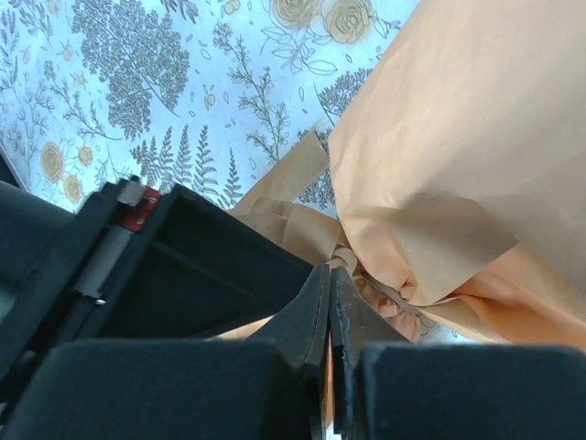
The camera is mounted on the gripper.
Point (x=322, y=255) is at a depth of twenty-one centimetres.
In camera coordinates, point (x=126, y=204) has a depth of fifteen centimetres.
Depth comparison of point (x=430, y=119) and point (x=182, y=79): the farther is point (x=182, y=79).
